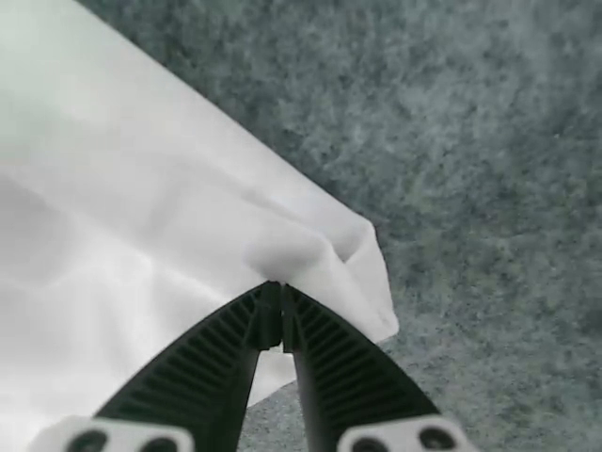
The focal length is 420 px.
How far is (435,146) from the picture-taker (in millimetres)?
101

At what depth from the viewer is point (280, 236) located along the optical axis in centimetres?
11.3

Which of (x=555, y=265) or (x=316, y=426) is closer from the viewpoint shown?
(x=316, y=426)

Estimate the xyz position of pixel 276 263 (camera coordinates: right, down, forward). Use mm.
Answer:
(-10, 10, 118)

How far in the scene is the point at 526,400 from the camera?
5.80 inches

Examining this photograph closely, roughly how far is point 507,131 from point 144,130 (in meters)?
0.09

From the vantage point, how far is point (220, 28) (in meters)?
0.09

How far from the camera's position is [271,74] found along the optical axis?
0.313 ft

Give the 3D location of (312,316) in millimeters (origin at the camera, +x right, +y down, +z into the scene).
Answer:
(1, 23, 110)

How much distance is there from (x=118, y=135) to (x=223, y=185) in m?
0.03

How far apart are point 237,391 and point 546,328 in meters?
0.10

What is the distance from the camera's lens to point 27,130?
0.348 feet

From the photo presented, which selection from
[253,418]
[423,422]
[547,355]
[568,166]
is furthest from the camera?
[253,418]

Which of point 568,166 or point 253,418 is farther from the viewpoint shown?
point 253,418

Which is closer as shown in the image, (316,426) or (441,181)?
(316,426)

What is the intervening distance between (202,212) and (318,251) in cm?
3.2

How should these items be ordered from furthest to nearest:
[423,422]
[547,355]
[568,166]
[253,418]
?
[253,418]
[547,355]
[568,166]
[423,422]

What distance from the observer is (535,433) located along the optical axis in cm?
15.7

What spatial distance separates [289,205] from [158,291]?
5.2cm

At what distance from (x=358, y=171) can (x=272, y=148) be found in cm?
2.2

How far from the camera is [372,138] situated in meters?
0.10

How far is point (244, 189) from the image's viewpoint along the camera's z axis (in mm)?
108

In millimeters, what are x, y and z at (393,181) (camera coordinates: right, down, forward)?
(21, -11, 107)
